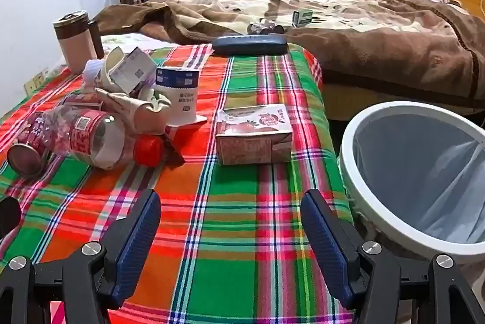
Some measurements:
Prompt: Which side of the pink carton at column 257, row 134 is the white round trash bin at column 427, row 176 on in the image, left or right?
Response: right

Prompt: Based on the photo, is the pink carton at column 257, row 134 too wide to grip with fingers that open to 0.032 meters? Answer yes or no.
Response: yes

